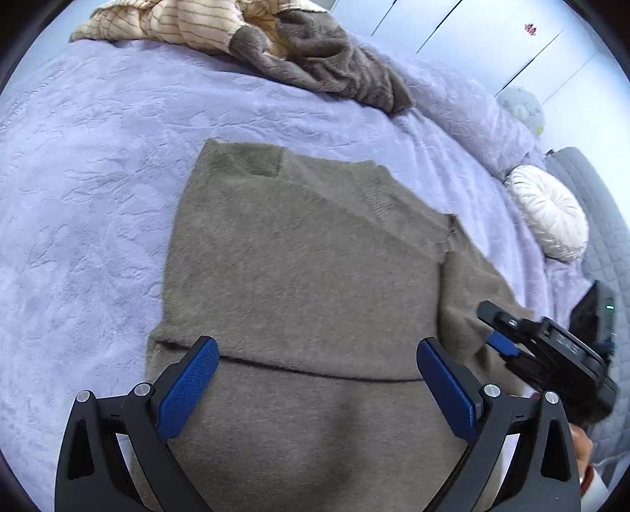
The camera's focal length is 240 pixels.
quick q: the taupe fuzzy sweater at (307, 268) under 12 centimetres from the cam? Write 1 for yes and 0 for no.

0

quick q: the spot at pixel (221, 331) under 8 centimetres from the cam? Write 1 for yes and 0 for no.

0

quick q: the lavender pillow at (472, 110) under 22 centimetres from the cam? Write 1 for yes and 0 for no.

0

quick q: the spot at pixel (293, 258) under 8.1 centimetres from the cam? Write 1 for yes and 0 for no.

0

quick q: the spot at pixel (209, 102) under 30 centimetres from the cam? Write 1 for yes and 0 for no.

1

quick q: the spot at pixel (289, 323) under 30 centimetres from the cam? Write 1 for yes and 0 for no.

1

